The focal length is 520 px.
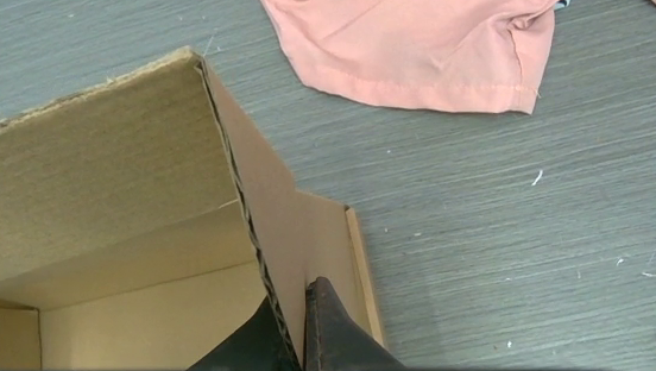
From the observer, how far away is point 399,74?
381mm

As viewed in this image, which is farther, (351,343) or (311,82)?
(311,82)

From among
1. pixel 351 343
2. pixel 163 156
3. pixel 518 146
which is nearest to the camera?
pixel 351 343

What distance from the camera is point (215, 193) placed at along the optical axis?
0.121 m

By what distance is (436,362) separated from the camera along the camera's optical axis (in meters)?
0.325

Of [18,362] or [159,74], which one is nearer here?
[159,74]

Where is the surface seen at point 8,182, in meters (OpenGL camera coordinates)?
(-0.073, 0.001, -0.115)

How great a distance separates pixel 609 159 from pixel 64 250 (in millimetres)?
335

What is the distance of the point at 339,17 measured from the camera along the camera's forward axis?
405mm

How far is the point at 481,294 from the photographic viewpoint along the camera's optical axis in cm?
33.3

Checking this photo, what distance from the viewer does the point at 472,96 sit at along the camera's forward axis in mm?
359

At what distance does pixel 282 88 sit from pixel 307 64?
1.05 inches

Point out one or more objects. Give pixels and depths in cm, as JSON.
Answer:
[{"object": "table", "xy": [527, 244], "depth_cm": 33.8}]

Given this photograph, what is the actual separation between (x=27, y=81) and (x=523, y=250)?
17.06 inches

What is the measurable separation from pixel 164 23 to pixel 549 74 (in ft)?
1.021

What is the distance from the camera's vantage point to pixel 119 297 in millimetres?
371

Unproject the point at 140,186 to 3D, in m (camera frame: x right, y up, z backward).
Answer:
(-0.044, 0.000, -0.118)

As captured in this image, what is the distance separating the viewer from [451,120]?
37.4 cm
